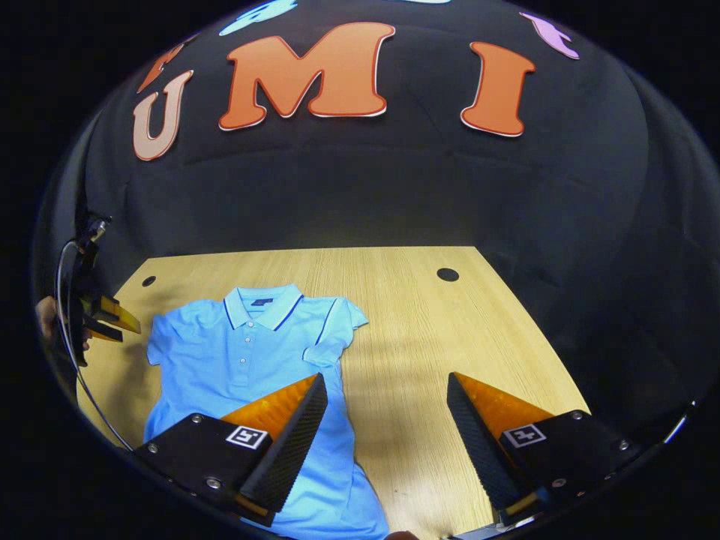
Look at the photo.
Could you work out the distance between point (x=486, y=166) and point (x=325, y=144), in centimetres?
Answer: My estimate is 33.6 centimetres.
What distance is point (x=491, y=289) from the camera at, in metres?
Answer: Roughly 0.445 metres from the viewpoint.
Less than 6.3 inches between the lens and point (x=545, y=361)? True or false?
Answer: false
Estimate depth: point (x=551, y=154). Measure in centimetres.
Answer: Looks like 34.8 centimetres.
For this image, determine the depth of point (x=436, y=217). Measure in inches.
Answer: It's 20.8 inches away.
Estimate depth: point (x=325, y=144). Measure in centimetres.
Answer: It's 41.0 centimetres away.
